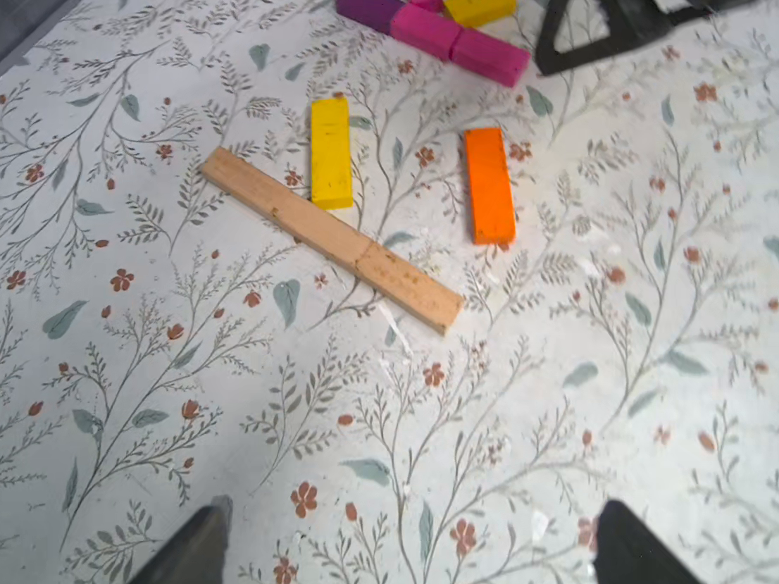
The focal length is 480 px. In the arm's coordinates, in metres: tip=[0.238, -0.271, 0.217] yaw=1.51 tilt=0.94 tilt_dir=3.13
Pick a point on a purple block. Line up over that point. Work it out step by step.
Purple block: pixel (366, 6)
Going straight down, the gripper lands at: (428, 517)
Gap right in the picture ≈ -0.047 m
Gap up in the picture ≈ 0.378 m
Picture right, in the arm's axes = (cos(yaw), sin(yaw)) = (cos(1.51), sin(1.51)) = (0.061, 0.998)
Picture up, in the arm's axes = (-sin(yaw), cos(yaw)) = (-0.998, 0.061)
Move = gap right × picture right + gap up × picture up = -0.047 × (0.061, 0.998) + 0.378 × (-0.998, 0.061) = (-0.380, -0.024) m
New position = tip + move = (0.238, -0.271) + (-0.380, -0.024) = (-0.142, -0.295) m
Length of the move = √((-0.380)² + (-0.024)²) = 0.381 m
Lined up to begin with (within 0.02 m)? 0.381 ≥ 0.02, so no
